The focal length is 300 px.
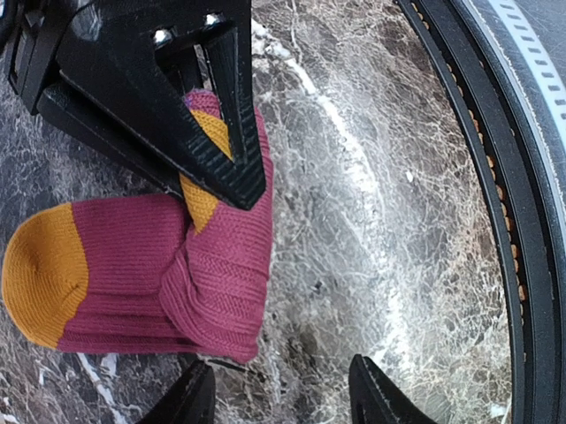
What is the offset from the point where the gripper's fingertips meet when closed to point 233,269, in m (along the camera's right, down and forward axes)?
(-0.017, -0.035, 0.008)

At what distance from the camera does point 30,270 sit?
98mm

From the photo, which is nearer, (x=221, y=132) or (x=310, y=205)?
(x=221, y=132)

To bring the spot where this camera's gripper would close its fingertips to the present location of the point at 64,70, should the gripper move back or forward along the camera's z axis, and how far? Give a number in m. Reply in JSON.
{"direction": "back", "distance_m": 0.034}

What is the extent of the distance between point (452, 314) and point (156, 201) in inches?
5.78

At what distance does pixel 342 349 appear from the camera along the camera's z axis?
122mm

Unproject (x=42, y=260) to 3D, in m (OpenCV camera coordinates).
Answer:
(-0.103, 0.021, 0.105)

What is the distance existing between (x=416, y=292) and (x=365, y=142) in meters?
0.074

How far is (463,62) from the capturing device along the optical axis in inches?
5.71

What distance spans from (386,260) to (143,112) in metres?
0.112

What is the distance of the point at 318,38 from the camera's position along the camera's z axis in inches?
5.76

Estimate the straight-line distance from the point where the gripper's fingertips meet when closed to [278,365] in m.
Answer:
0.032

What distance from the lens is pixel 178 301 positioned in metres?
0.106

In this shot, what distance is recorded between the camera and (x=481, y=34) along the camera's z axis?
14.8 cm

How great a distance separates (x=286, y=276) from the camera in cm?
12.7

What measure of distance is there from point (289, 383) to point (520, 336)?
0.130 meters

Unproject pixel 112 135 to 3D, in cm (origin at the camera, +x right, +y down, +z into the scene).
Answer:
(-5.1, -2.4, 8.4)

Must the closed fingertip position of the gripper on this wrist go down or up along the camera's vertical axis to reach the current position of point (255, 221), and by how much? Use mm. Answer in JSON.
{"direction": "up", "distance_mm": 51}

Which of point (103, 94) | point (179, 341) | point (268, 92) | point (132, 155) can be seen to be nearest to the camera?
point (103, 94)

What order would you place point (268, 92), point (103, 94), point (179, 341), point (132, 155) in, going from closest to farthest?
1. point (103, 94)
2. point (132, 155)
3. point (179, 341)
4. point (268, 92)

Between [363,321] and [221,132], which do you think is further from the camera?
[363,321]

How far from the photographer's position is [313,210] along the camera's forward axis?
132 millimetres

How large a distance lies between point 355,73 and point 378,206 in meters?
0.070

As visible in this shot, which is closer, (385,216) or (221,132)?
(221,132)

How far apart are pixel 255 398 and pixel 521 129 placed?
20.9 centimetres

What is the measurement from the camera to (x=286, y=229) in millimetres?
131

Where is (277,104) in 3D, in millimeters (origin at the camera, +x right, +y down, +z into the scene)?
(1, -52, 140)
